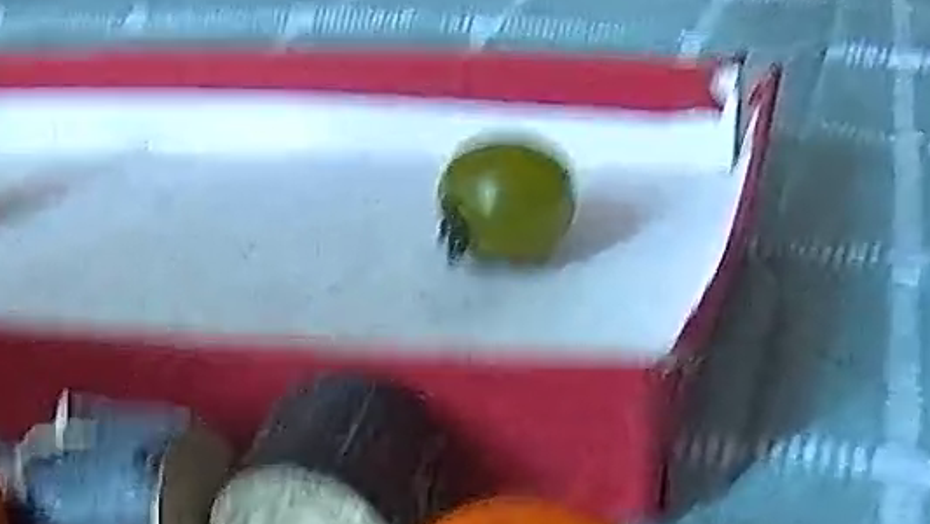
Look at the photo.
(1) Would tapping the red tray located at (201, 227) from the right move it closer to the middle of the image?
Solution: No
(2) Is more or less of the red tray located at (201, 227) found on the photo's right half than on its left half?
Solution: Less
